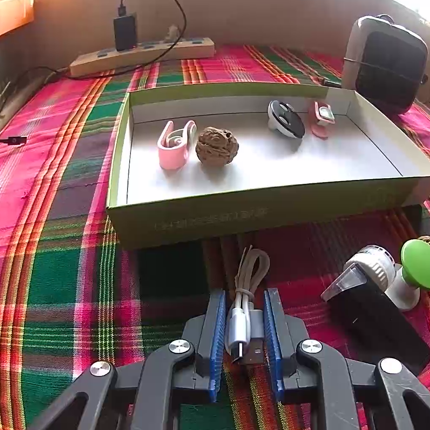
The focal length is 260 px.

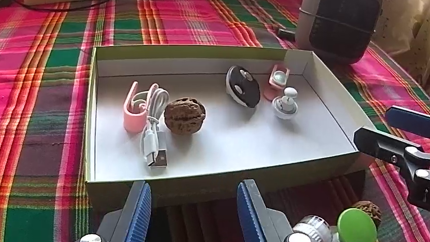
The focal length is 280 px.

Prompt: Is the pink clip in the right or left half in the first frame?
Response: right

